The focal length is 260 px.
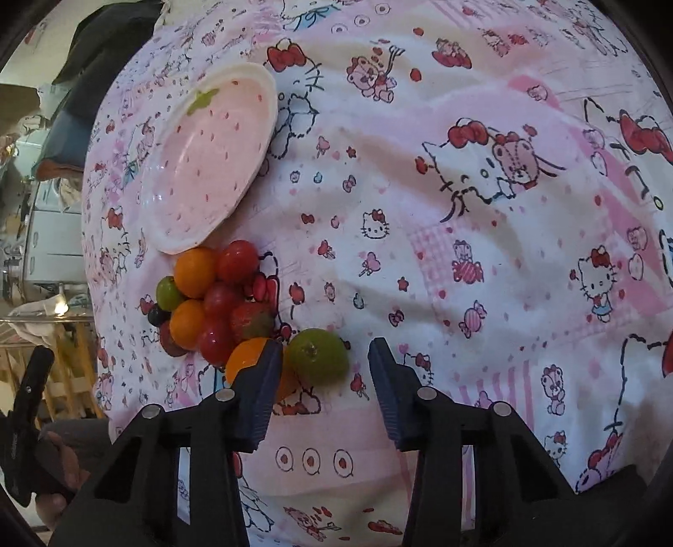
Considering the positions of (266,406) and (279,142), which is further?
(279,142)

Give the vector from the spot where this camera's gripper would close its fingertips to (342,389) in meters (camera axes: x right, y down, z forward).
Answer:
(0.008, 0.025, 0.007)

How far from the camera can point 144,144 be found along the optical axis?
0.847 ft

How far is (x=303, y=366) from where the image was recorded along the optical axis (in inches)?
5.08

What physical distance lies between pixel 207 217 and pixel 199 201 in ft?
0.10

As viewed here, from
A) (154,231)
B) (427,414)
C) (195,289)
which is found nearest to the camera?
(427,414)

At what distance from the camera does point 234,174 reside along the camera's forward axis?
0.666 feet

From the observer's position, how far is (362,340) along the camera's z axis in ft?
0.45

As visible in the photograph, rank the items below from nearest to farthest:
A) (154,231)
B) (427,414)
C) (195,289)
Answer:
(427,414), (195,289), (154,231)

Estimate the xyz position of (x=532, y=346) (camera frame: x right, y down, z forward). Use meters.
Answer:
(0.102, 0.033, 0.096)

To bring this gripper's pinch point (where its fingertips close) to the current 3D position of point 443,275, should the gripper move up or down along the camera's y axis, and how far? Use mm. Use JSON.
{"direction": "up", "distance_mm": 38}

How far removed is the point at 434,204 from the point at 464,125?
0.05m

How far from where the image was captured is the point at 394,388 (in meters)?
0.07

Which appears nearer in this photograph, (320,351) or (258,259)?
(320,351)

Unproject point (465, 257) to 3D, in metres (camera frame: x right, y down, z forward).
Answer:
(0.067, -0.010, 0.111)

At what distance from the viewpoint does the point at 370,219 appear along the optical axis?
13.9cm

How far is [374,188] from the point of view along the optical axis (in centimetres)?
13.7

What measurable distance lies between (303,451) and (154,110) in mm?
476

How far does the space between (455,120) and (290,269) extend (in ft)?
0.45

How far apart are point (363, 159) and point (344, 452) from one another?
0.17 metres

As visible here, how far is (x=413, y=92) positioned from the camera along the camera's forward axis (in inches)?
5.07

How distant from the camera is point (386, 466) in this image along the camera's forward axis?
0.364 ft

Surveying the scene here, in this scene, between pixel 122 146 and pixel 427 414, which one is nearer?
pixel 427 414

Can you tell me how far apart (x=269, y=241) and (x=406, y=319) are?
4.26 inches

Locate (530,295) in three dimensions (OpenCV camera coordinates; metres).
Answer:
(0.099, 0.008, 0.097)

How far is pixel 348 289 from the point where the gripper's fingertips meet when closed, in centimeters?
3.6

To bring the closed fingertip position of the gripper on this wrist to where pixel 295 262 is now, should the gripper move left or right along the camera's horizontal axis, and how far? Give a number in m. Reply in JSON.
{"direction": "left", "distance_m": 0.020}
